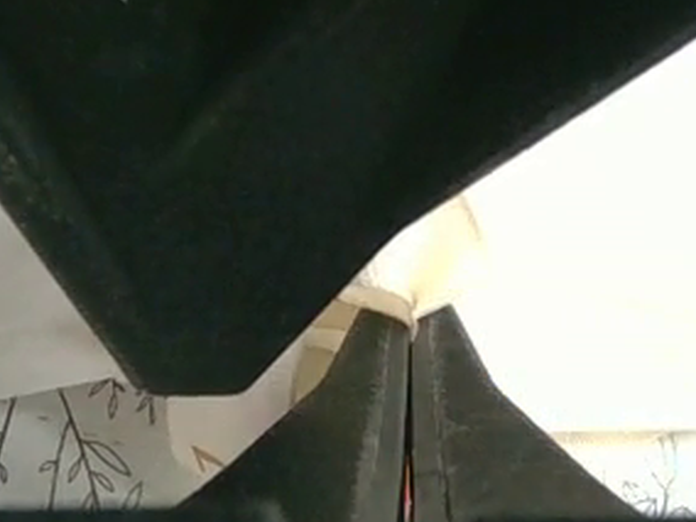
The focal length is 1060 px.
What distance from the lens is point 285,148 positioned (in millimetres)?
79

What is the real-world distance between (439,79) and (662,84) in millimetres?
167

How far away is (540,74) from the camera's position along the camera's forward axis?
0.244ft

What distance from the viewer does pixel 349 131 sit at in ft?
0.262

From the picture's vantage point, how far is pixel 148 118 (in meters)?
0.073

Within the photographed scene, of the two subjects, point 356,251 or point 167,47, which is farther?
point 356,251

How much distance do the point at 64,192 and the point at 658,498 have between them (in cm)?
16.2

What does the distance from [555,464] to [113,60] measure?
0.048 m

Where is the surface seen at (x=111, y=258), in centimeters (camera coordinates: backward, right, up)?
(-8.2, -1.8, 0.0)

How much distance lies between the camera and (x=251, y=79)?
72 mm

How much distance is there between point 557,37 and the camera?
7.2 cm

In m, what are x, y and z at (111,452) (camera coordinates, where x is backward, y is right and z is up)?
(-0.179, -0.038, -0.031)

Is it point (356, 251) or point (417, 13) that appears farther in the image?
point (356, 251)

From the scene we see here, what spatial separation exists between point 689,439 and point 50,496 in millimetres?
123

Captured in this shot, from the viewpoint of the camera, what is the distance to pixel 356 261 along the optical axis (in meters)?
0.094

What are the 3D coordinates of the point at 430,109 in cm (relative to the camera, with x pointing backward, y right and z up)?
(-8.1, 0.6, 1.2)

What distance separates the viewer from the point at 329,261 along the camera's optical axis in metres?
0.093

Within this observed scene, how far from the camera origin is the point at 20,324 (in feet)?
0.490
